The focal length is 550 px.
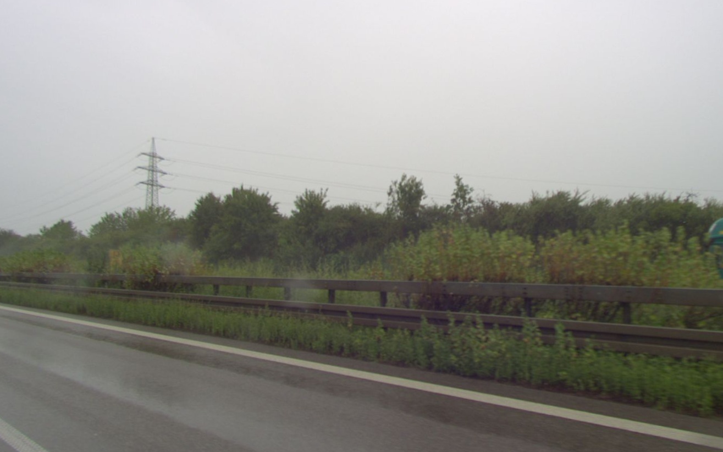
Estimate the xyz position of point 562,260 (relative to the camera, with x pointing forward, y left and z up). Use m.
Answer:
(7.39, -2.78, -0.47)

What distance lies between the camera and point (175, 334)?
1218cm

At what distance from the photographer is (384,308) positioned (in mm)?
8472

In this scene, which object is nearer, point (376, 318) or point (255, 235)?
point (376, 318)

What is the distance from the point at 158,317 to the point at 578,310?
9.82 m

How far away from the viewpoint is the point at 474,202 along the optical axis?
4317 cm

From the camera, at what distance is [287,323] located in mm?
9988

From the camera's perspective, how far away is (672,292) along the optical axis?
577 centimetres

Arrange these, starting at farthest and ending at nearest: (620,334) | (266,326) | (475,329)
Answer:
(266,326) > (475,329) > (620,334)

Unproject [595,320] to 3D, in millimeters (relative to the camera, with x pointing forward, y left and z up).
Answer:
(6103, -2703, -1059)

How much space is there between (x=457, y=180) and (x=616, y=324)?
126 ft

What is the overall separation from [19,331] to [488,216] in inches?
1295

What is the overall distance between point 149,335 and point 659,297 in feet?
31.0

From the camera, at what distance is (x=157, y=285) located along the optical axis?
47.9ft

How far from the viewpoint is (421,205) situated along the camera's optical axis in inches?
1781

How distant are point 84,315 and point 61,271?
5.72 metres

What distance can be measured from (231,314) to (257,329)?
1431 millimetres

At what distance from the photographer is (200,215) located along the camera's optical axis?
215ft

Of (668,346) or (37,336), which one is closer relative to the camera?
(668,346)

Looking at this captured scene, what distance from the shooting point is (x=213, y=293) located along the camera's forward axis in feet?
43.7

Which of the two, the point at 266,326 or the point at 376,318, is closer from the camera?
the point at 376,318

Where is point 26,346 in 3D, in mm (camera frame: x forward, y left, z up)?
(10091, 5920, -2074)

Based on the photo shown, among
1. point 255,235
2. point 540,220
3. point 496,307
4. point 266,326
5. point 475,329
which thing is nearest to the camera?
point 475,329
